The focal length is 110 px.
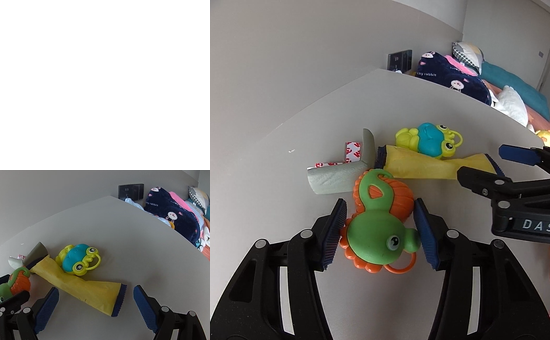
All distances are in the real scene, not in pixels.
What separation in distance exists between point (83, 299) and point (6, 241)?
1.021 feet

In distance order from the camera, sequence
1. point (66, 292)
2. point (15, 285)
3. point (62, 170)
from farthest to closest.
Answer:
1. point (62, 170)
2. point (66, 292)
3. point (15, 285)

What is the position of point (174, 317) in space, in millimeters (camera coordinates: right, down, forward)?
(55, 47, 59)

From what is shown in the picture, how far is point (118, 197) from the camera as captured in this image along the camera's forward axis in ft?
1.325

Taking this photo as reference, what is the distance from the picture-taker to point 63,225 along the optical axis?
249mm

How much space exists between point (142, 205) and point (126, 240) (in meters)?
0.422

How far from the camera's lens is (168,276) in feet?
0.518

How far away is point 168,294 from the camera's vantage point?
13.7cm

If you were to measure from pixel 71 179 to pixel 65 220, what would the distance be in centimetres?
13.5

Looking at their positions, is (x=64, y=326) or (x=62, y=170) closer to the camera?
(x=64, y=326)

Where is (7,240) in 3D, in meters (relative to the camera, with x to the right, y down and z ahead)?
(-0.293, -0.048, 0.226)

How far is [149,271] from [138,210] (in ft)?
0.701

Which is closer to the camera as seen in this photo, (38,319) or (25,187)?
(38,319)

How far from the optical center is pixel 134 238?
0.213 m

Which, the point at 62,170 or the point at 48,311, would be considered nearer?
the point at 48,311

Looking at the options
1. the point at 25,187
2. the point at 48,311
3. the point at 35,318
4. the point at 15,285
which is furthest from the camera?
the point at 25,187

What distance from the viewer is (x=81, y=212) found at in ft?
0.948

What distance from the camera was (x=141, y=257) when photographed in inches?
7.17

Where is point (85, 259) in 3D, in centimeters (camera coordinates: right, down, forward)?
(-2.7, 0.6, 14.7)

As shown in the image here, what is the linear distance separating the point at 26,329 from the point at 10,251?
257 millimetres

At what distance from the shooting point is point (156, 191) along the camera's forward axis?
1.293ft

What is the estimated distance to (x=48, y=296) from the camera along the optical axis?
0.086m

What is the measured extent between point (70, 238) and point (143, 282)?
166 mm
